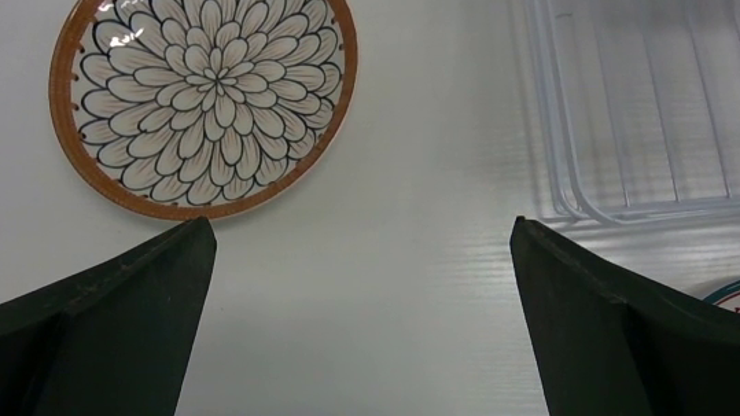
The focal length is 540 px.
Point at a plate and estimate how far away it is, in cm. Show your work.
Location: (203, 72)
Endpoints: (51, 73), (354, 73)
Apparent size = 354 - 51 = 303 px
Actual size ≈ 19.7 cm
Distance from the camera = focal length · actual size / apparent size = 540 · 19.7 / 303 = 35.1 cm
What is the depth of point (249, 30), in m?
0.379
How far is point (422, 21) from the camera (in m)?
0.382
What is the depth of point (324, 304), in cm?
33.7
